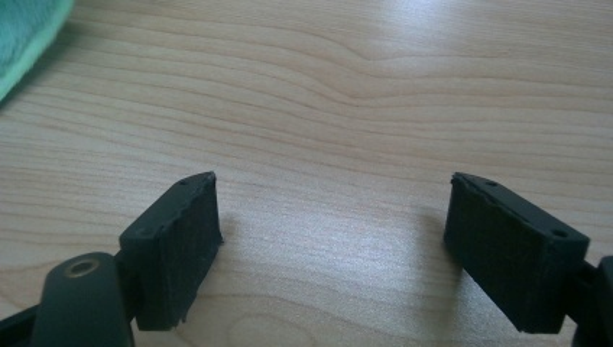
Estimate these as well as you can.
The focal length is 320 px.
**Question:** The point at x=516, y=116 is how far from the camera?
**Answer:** Estimated at 0.129 meters.

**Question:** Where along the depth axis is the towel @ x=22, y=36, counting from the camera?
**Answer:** Roughly 0.141 meters.

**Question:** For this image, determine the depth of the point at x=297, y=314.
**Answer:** Looks like 0.092 meters.

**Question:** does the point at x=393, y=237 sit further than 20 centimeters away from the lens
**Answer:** nope

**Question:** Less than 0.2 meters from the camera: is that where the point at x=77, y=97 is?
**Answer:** yep

